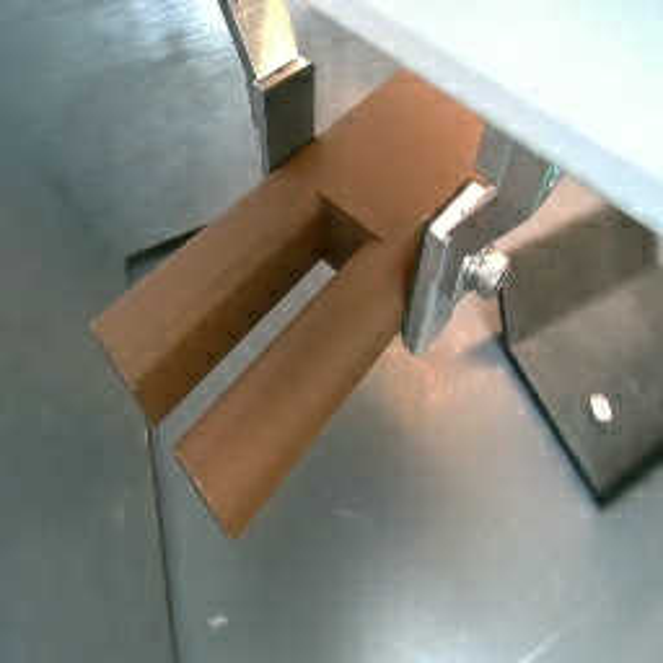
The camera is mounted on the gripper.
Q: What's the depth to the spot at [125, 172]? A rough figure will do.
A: Around 0.27 metres.
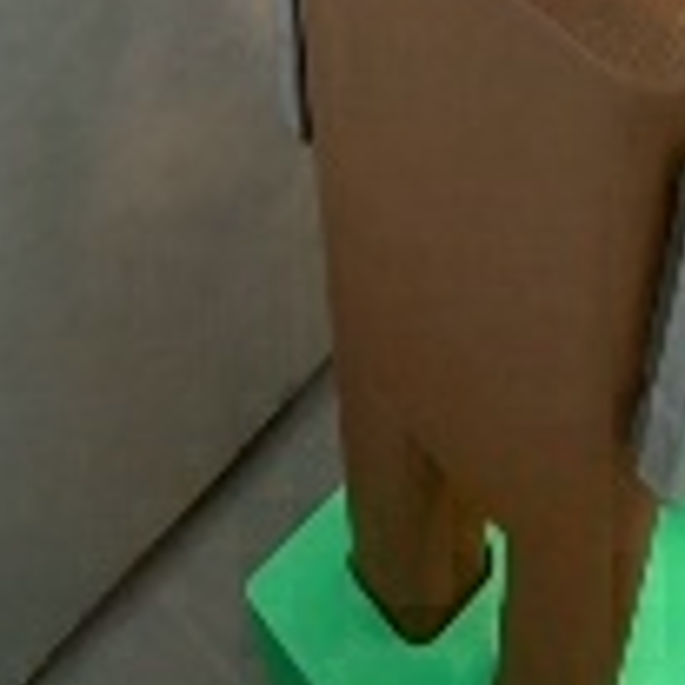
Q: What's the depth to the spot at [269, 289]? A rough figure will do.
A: Around 0.31 metres.
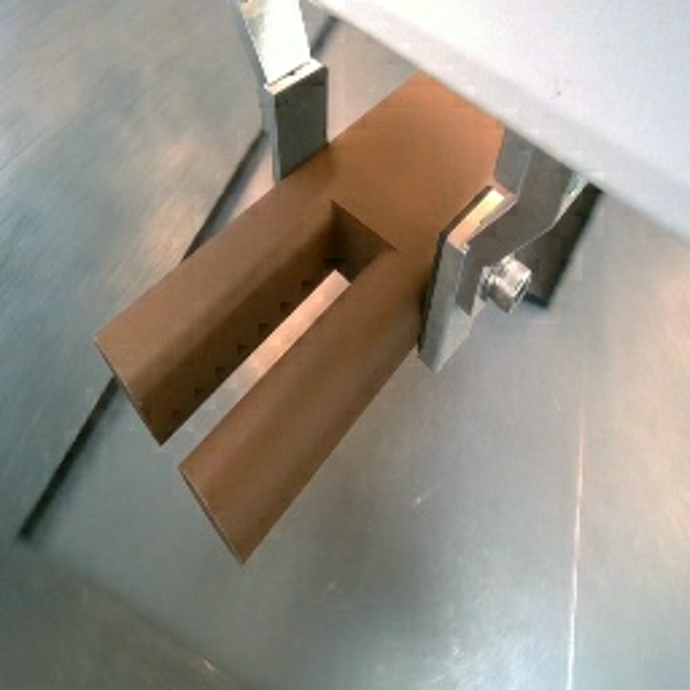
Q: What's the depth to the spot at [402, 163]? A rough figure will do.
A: Around 0.16 metres.
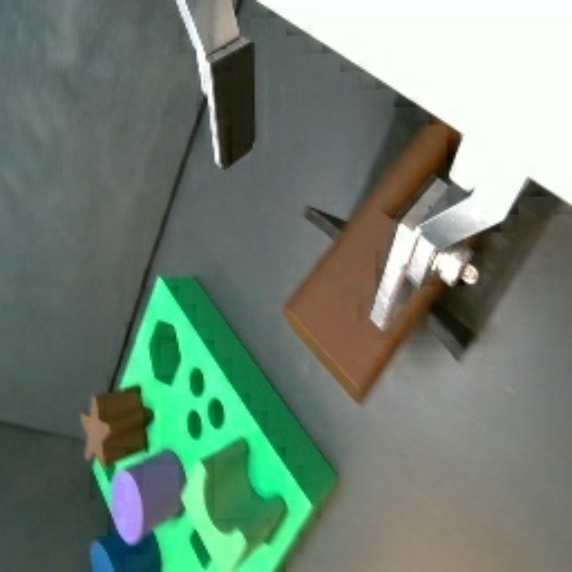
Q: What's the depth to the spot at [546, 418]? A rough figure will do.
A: Around 0.23 metres.
